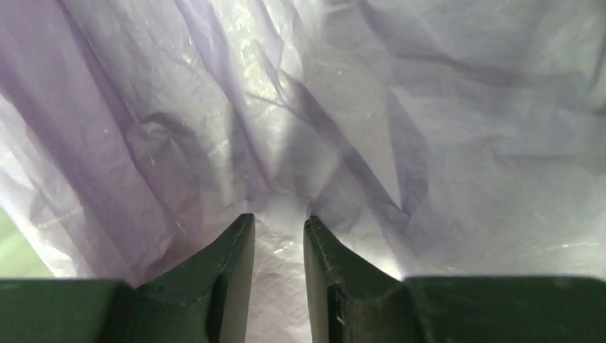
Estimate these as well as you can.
- point (322, 35) observed depth: 9.8 centimetres
- point (338, 63) observed depth: 10.1 centimetres
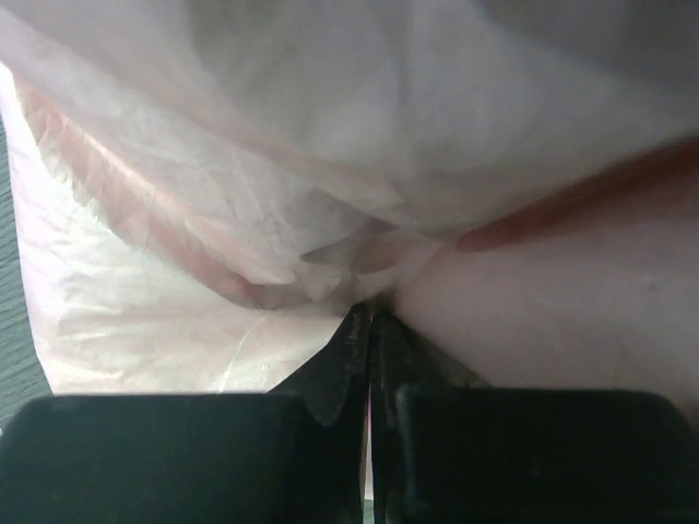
- point (334, 246) observed depth: 13.9 centimetres
- point (457, 307) observed depth: 13.1 centimetres
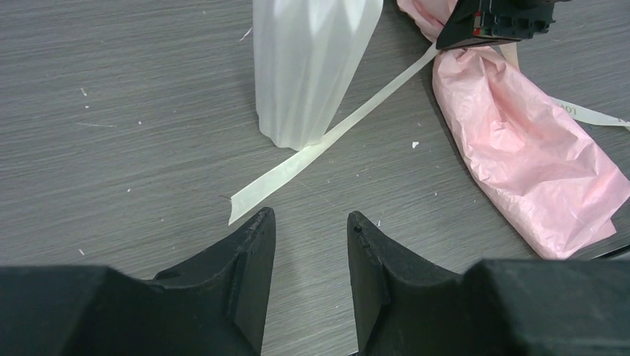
- point (416, 96) observed depth: 39.9 centimetres
- point (231, 130) observed depth: 34.9 centimetres
